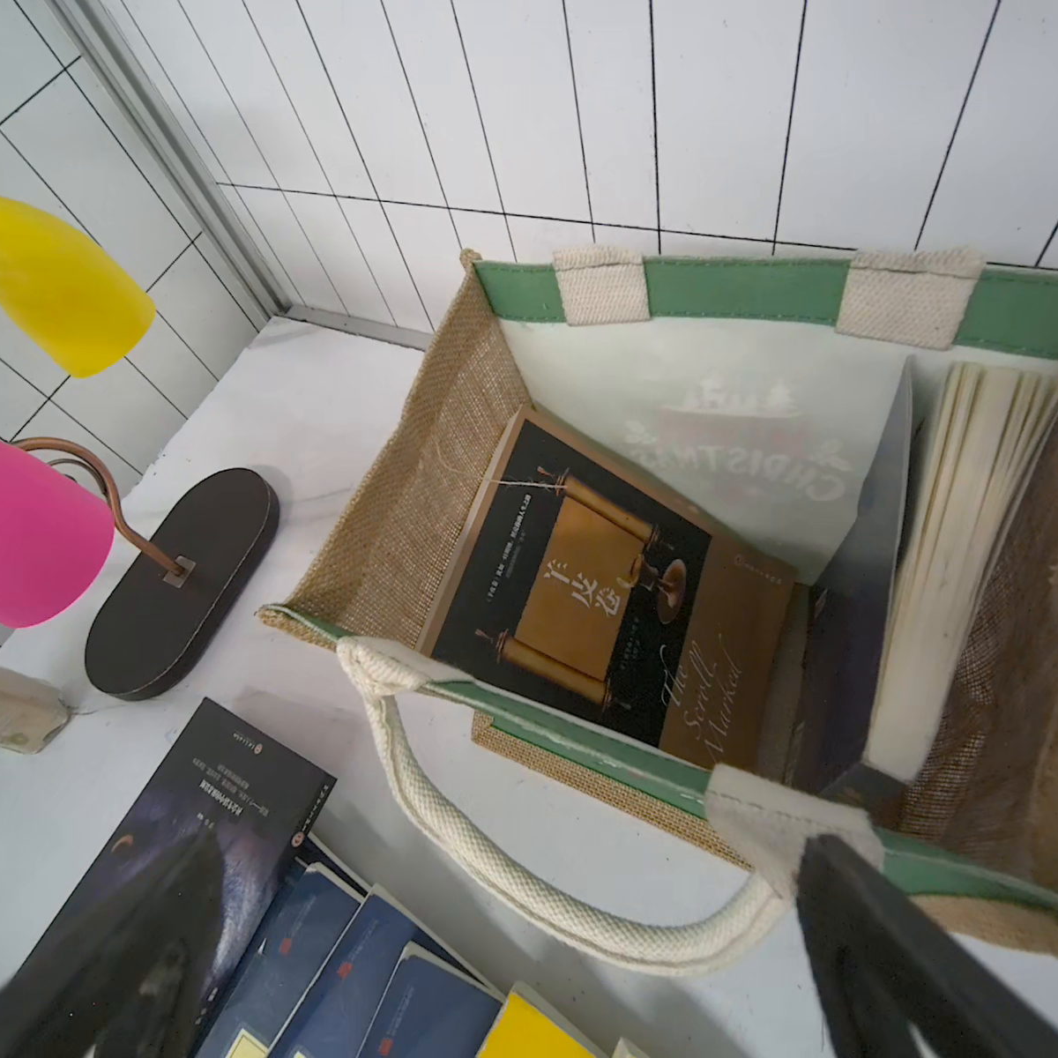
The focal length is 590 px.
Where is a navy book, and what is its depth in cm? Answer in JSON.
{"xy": [316, 905], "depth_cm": 34.4}
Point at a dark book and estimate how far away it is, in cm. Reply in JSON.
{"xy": [234, 787], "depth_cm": 39.8}
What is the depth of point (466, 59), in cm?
39.4
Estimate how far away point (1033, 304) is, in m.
0.192
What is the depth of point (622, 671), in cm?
32.7
